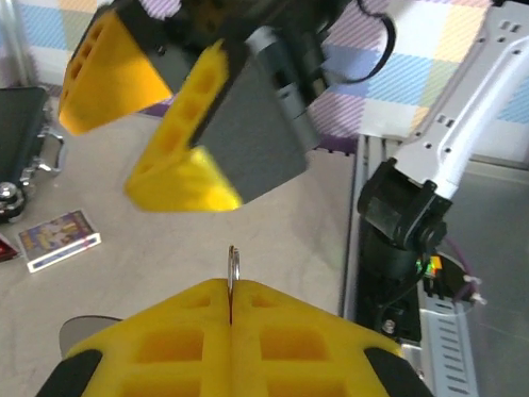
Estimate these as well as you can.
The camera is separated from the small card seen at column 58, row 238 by 52.1 centimeters.
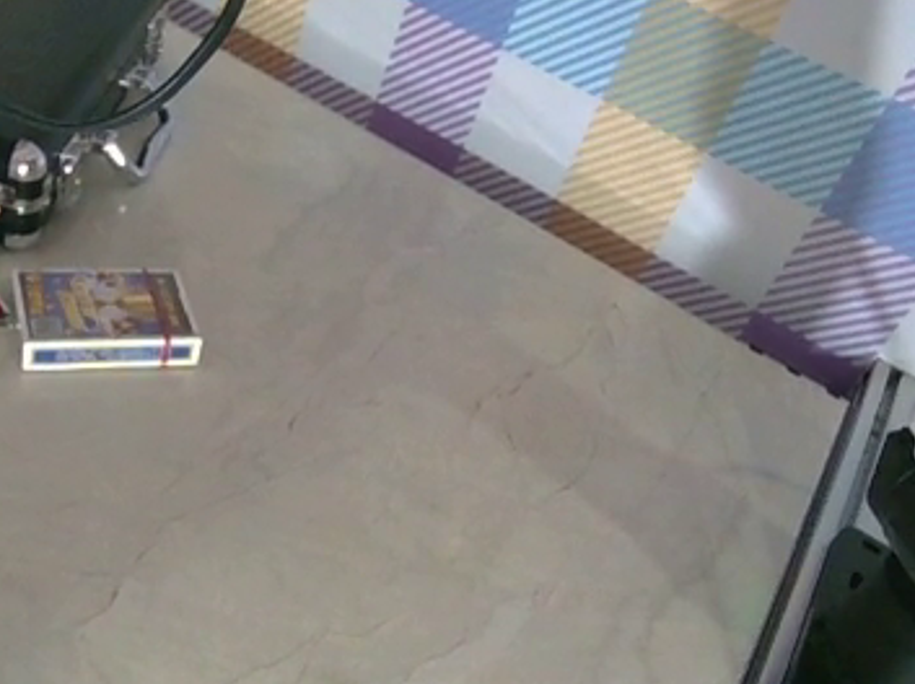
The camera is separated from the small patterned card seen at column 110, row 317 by 51.4 centimeters.
